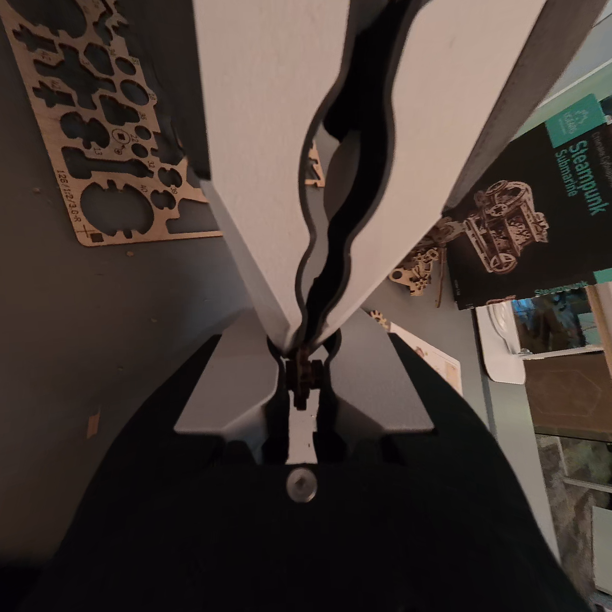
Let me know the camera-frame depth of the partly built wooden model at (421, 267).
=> Roughly 25.5cm.
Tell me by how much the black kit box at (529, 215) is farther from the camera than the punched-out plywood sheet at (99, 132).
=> 16.4cm behind.
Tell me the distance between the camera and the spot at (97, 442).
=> Roughly 11.2cm from the viewpoint.
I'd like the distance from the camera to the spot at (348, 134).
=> Close to 8.0cm.
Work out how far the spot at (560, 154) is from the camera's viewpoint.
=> About 28.2cm.
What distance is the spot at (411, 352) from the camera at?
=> 8.7cm or so.
